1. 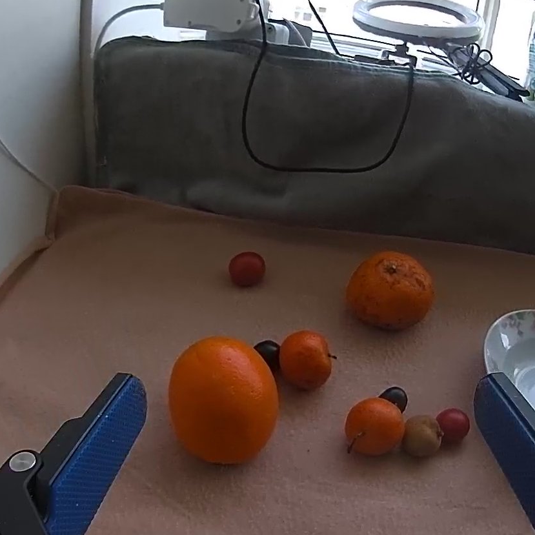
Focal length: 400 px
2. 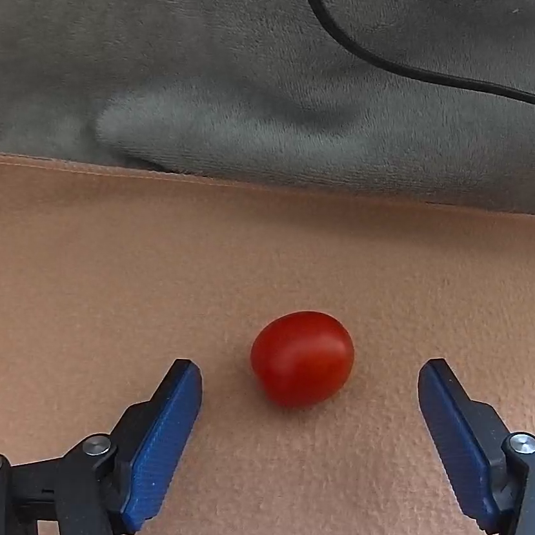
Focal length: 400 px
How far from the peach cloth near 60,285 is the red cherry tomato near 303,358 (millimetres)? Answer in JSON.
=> {"answer_mm": 96}
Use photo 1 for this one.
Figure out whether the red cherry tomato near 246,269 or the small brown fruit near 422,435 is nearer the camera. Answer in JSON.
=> {"answer": "small brown fruit"}
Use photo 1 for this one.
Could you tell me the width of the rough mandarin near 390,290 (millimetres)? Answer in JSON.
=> {"answer_mm": 72}
